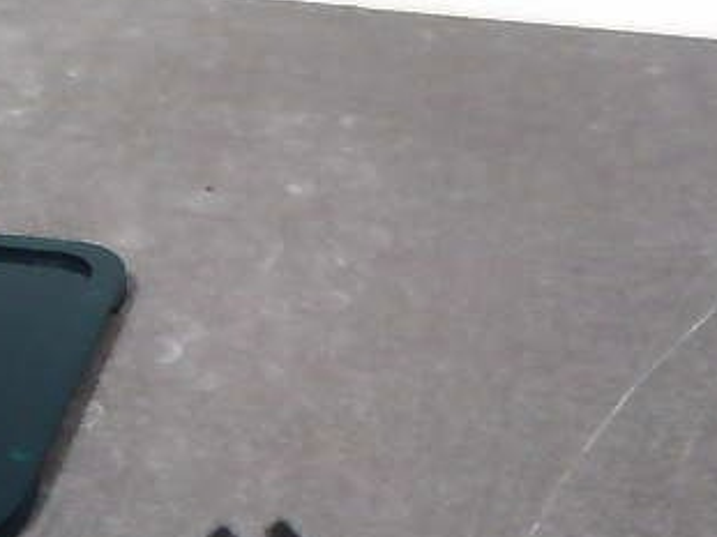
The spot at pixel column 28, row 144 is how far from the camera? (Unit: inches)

approximately 18.8 in

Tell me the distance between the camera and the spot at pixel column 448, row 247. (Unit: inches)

approximately 17.1 in

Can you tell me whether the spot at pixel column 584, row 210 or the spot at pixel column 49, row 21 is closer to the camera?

the spot at pixel column 584, row 210

